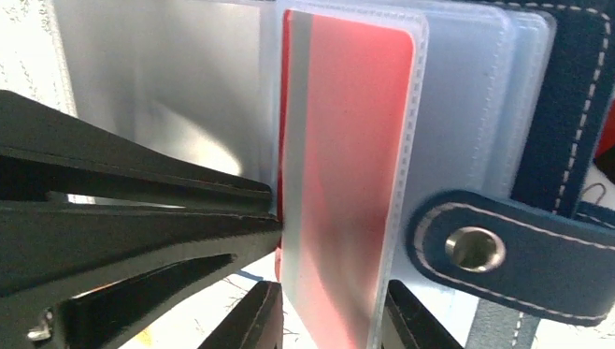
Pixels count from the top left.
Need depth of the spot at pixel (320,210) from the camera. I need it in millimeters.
106 millimeters
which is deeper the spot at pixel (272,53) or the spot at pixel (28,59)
The spot at pixel (28,59)
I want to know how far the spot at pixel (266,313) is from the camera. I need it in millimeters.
78 millimeters
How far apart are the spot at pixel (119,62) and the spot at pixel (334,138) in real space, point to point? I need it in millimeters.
72 millimeters
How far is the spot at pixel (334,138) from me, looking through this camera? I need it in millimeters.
95 millimeters
